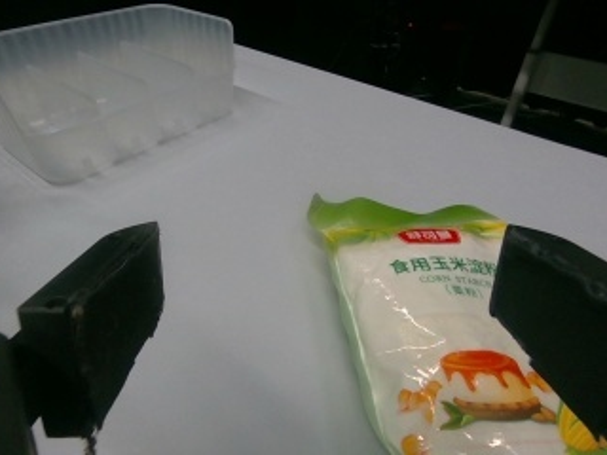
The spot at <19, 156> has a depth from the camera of 0.35 m.
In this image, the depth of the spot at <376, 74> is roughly 1.81 m.
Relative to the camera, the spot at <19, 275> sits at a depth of 0.27 m.
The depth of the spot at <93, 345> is 0.06 m.
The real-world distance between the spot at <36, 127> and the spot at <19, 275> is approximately 0.22 m.
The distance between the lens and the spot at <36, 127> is 0.42 m.
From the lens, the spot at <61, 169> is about 0.33 m away.
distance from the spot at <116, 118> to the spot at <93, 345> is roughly 0.33 m
